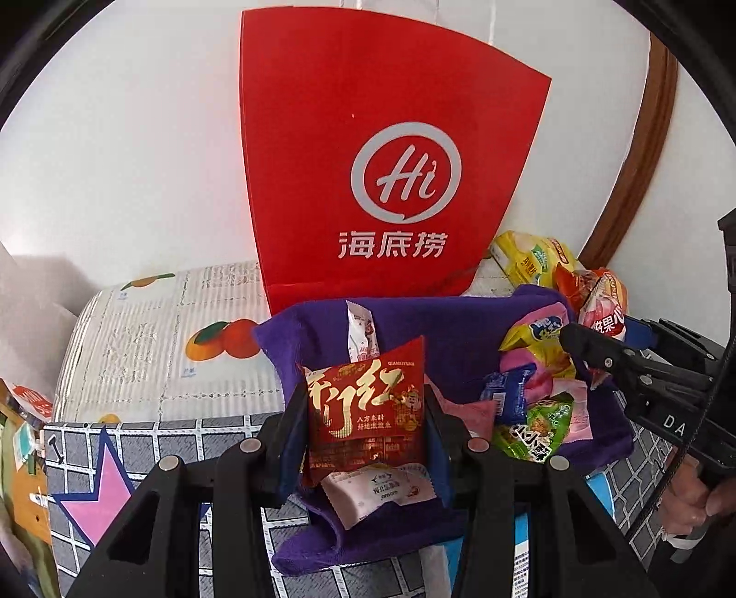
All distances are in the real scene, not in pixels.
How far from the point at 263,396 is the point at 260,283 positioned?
14.6 cm

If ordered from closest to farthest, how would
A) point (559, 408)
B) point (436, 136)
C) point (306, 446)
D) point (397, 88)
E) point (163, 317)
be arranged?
point (306, 446), point (397, 88), point (436, 136), point (559, 408), point (163, 317)

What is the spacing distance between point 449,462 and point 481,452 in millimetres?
10

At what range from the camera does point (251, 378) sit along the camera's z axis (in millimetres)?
235

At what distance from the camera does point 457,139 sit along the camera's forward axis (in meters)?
0.162

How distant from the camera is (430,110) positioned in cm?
14.3

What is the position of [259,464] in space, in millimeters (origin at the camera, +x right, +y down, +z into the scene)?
(-29, 41, 69)

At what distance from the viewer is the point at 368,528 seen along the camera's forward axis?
151mm

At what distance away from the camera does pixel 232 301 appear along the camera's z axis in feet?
0.959

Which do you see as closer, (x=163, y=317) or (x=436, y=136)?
(x=436, y=136)

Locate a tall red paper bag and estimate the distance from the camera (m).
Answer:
[386, 175], 0.178 m

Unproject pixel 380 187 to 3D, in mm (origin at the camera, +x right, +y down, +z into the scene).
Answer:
(12, -95, 187)

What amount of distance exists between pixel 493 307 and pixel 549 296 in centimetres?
9.8

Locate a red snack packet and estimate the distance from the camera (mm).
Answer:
(365,406), 93 mm

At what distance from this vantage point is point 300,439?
0.283 ft

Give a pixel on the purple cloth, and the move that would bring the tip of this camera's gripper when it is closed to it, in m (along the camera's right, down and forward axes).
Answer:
(451, 331), offset (0.090, -0.023, 0.148)

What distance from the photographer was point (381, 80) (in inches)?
4.83

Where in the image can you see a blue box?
(602,494)

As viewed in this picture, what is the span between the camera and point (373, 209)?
201mm

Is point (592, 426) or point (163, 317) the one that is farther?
point (163, 317)

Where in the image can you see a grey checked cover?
(92, 446)

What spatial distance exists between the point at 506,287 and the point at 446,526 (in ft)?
1.067
